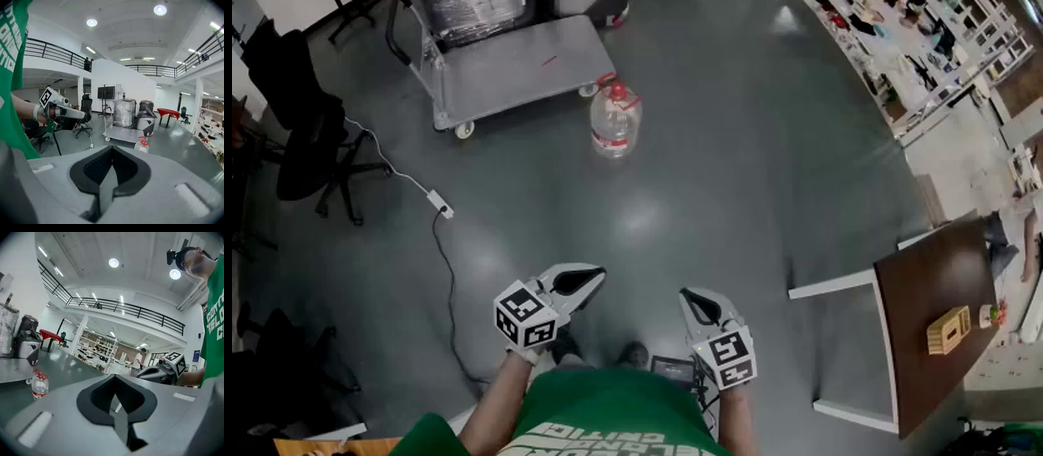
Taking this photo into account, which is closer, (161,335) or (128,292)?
(161,335)

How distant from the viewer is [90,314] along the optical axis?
336.3 centimetres

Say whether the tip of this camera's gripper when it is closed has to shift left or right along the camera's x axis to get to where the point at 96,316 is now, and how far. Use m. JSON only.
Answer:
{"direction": "left", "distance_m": 0.844}

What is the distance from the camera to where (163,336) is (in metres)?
2.691

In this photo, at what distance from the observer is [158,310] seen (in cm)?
338.1

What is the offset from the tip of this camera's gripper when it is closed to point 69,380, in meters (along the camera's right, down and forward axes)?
(-1.123, 0.890, 1.348)

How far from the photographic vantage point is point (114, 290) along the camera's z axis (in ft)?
11.599

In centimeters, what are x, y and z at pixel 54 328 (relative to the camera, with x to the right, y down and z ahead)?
(-467.7, -128.2, 445.0)

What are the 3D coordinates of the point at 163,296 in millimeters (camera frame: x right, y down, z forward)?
(2742, -2648, 2637)

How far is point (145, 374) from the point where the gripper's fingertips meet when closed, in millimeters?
176

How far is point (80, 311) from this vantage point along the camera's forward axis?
3.573 meters

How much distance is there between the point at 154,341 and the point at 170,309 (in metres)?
2.344

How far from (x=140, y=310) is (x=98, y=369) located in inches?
142.57

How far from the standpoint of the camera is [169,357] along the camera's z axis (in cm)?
20.9

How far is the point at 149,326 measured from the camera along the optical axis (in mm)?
2732

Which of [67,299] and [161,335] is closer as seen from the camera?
[161,335]

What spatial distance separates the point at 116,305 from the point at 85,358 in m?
3.424

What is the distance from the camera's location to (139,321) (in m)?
2.794

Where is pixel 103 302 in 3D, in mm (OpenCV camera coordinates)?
(-474, -2360, 3465)

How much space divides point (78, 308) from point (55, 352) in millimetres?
2711

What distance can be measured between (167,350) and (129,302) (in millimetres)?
4134

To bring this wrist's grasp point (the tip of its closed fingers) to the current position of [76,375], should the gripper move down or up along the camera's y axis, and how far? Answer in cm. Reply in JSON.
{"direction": "down", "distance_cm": 92.3}

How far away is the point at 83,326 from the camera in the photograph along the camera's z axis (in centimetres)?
333.8

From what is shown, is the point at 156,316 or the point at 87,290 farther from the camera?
the point at 87,290

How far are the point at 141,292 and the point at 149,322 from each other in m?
1.944
